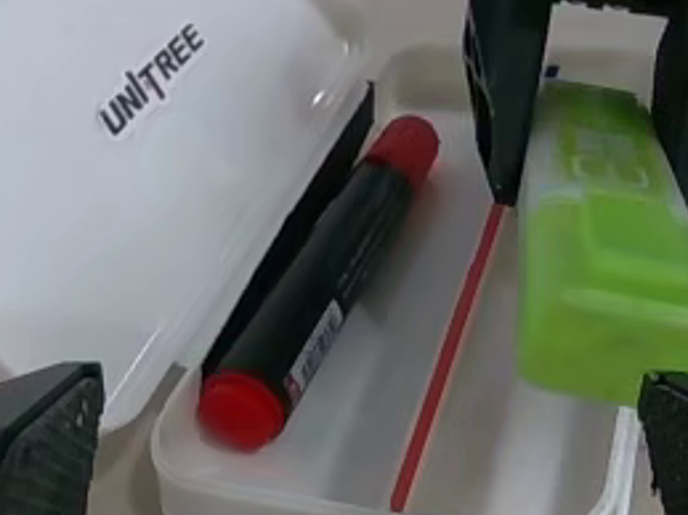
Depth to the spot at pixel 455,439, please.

Approximately 20.7 centimetres

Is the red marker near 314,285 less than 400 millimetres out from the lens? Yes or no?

Yes

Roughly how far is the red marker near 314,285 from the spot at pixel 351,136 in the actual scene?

Approximately 7.0 centimetres

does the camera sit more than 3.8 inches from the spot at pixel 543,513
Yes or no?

Yes

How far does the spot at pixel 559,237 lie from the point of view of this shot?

Approximately 16.7 centimetres

